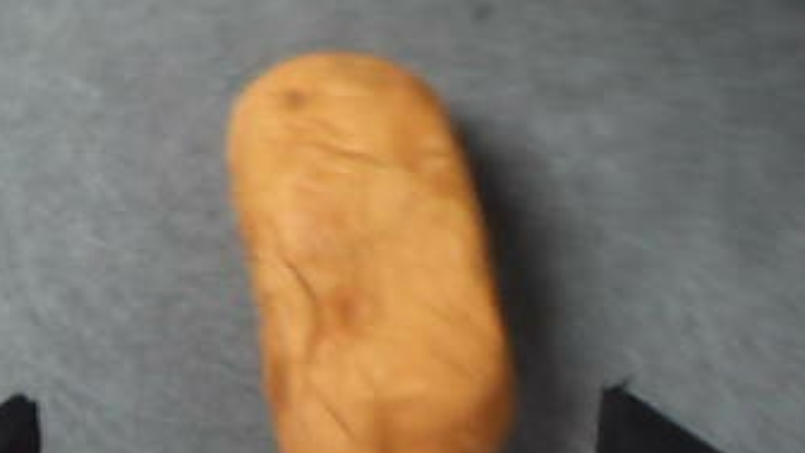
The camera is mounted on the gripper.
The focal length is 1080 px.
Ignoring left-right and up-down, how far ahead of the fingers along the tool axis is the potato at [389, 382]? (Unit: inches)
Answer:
2.2 in
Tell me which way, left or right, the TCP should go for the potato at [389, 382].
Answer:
right
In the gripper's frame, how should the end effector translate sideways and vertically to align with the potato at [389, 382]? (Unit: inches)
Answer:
right by 0.5 in; down by 1.2 in
